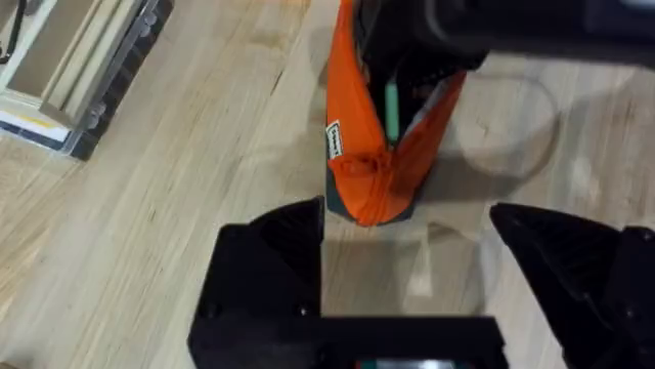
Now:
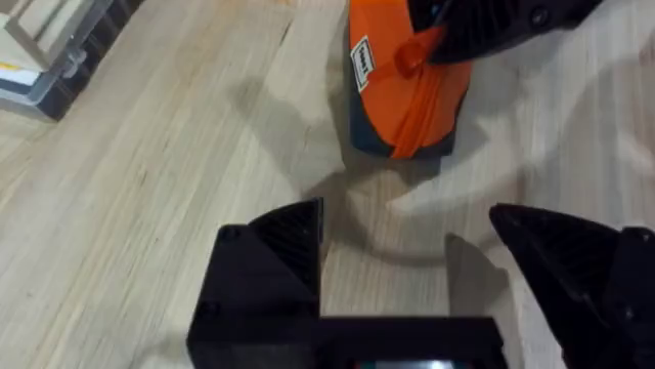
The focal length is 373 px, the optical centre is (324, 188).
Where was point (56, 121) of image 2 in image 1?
[84, 161]
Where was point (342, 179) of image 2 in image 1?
hidden
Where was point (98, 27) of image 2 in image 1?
[115, 79]
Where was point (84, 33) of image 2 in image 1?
[103, 89]
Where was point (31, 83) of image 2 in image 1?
[63, 140]
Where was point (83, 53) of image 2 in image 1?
[103, 106]
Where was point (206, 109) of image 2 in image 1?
[204, 155]
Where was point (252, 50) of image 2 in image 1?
[246, 98]
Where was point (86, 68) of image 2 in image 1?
[106, 115]
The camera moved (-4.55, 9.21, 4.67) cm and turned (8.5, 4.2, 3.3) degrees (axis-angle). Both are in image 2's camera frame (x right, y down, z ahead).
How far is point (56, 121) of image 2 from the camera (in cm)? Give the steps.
Match in image 1: (84, 161)
Lens distortion: small
Corrected for the turn = (84, 161) rotated by (-8.5, -4.2, -3.3) degrees = (43, 232)
Parallax in y = 232 − 121 = 111 px
Pixels from centre = 232 − 188 = 44 px
Depth = (focal length × move down − pixels from centre × move ahead) / parallax = (373 × 9.21 − 44 × 4.67) / 111 = (3435.33 − 205.48) / 111 = 3229.85 / 111 = 29.1 cm
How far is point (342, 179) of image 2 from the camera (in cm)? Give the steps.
Match in image 1: hidden, so can't triangulate
Depth ≈ 28.3 cm
